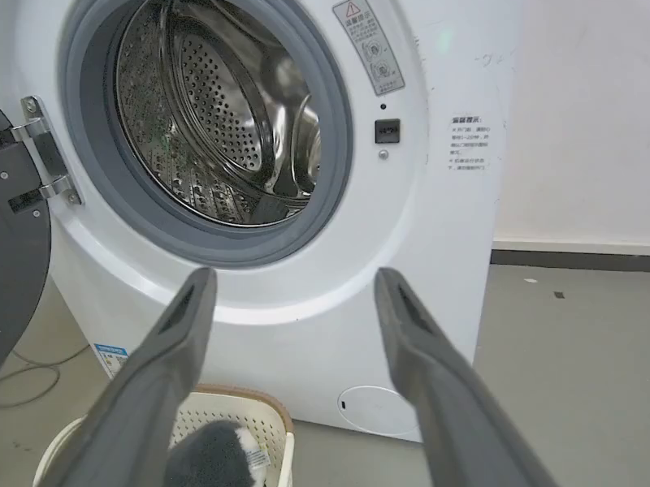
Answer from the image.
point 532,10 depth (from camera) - 69.6cm
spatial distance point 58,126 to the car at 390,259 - no car in this image
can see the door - yes
